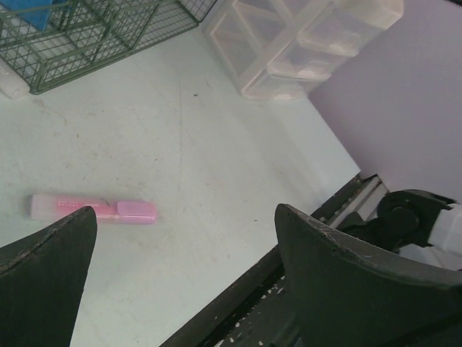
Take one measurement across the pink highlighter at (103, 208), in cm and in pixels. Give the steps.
Physical size ≈ 11.5 cm
Edge pixels: (31, 206), (156, 211)
Size in the image = √((156 - 31)² + (211 - 206)²) = 125 px
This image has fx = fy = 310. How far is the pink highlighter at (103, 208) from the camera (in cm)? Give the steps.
Distance from the camera = focal length × physical size / size in the image = 310 × 11.5 / 125 = 28.5 cm
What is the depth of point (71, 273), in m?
0.117
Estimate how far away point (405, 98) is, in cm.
64.6
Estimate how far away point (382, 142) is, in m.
0.696
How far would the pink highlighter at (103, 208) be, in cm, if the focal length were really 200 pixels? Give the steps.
Distance from the camera = focal length × physical size / size in the image = 200 × 11.5 / 125 = 18.4 cm
